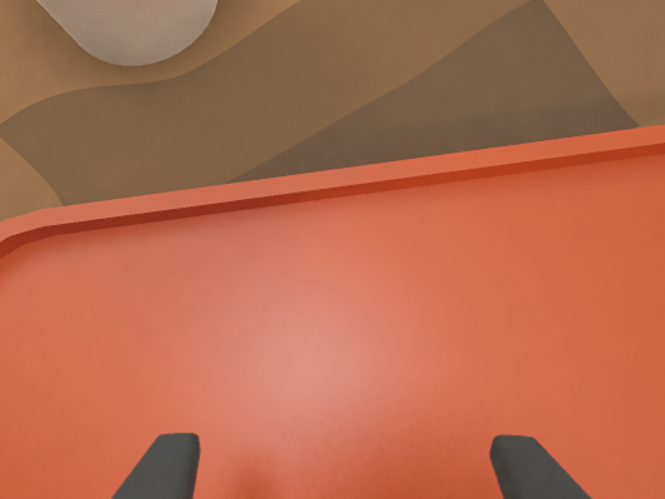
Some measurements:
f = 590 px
**I need the approach-axis distance from the fingertips to the tray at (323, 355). Measure in millimetres.**
62 mm.

**If the hand keeps moving straight where it points, how far until the fingertips are level with the surface at (573, 189), in millimetres?**
94 mm.

**Relative to the gripper, how far over to the left or right is the surface at (573, 189), in millimetres?**
76 mm right.

**What's the distance from the claw tips to the surface at (530, 213), in millimetres?**
109 mm.

